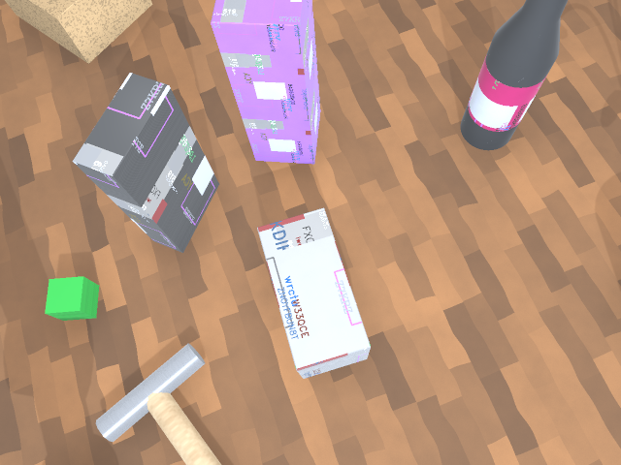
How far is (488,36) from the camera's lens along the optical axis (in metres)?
0.64

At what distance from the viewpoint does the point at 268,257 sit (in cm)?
46.5

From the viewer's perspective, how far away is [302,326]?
43.9 cm

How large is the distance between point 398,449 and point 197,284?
10.36 inches

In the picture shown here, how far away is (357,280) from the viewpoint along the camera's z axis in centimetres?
53.7

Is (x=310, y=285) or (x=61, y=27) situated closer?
(x=310, y=285)

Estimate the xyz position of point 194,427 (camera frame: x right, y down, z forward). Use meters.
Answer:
(-0.110, 0.186, 0.480)

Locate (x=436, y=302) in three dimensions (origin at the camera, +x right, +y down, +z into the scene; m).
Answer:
(0.130, 0.073, 0.523)

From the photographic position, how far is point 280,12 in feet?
1.29

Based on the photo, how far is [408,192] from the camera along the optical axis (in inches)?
22.46

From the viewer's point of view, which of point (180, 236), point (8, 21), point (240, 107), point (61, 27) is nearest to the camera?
point (240, 107)

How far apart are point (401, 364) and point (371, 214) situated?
16.5 cm

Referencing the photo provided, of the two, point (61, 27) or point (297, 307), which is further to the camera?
point (61, 27)

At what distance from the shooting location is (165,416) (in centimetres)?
47.4

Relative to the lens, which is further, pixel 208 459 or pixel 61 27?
pixel 61 27

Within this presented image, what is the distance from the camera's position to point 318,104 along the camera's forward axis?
58.7cm

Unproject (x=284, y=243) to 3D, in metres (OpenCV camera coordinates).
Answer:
(-0.024, 0.010, 0.468)

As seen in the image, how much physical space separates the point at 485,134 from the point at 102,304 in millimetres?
458

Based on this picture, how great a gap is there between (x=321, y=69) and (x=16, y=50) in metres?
0.41

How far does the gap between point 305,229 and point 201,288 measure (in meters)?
0.15

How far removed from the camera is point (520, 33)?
43.5 cm

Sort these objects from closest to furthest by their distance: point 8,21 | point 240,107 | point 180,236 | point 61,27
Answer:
1. point 240,107
2. point 180,236
3. point 61,27
4. point 8,21

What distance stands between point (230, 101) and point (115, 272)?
9.82 inches
